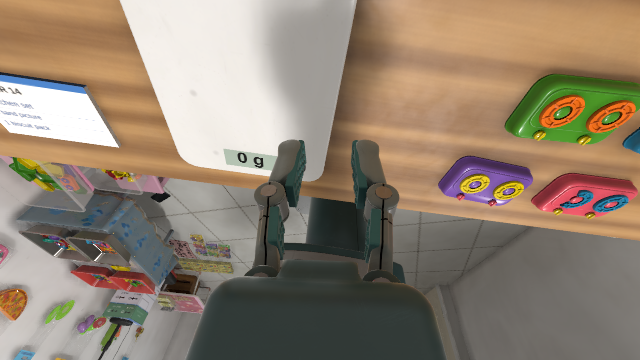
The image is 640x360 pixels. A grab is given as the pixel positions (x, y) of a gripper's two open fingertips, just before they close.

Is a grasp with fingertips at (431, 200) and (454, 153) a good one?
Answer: No

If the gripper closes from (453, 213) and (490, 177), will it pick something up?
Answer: No

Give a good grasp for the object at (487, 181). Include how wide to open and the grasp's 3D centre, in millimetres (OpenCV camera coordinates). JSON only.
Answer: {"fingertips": [[453, 200], [506, 152]], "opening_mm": 87, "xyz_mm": [192, -1, 288]}

